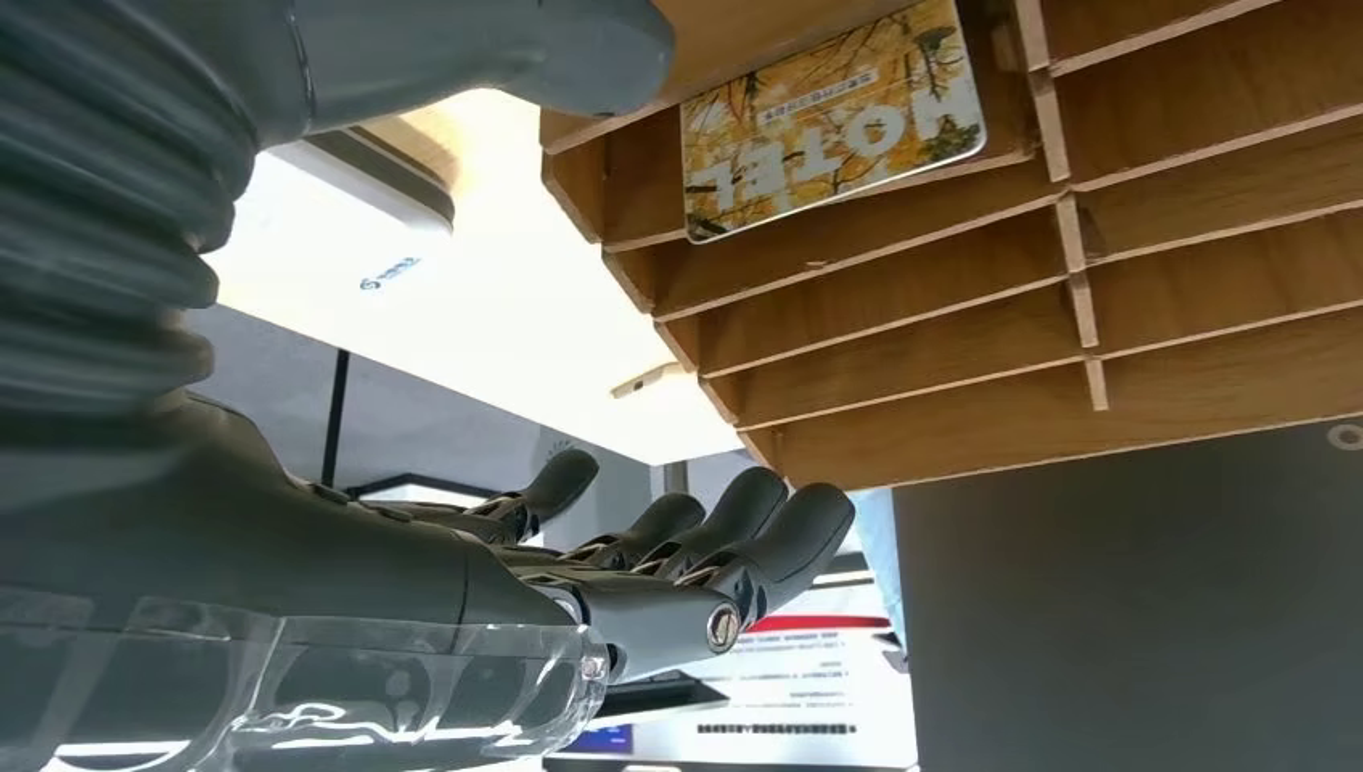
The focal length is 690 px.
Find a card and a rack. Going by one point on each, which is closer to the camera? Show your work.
Card: at (831, 118), depth: about 12.5 cm
Rack: at (1125, 369), depth: about 19.5 cm
Compare the depths: 12.5 < 19.5
Closer to the camera: card
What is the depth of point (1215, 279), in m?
0.17
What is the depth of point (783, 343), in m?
0.20
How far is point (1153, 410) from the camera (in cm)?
18.9
